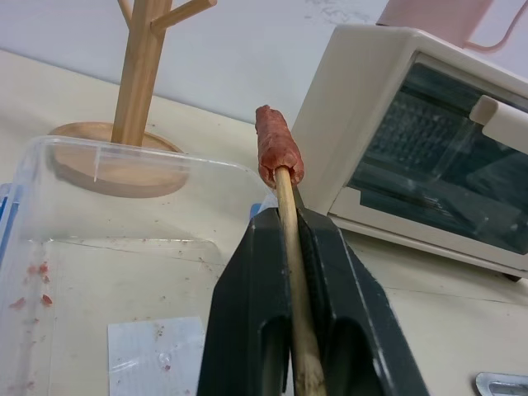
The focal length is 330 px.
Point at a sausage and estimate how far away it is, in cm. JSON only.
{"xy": [277, 148], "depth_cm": 11.5}
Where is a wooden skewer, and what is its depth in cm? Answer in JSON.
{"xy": [308, 374], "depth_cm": 6.0}
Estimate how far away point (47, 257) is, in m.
0.198
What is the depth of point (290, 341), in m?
0.063
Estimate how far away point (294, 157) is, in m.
0.114
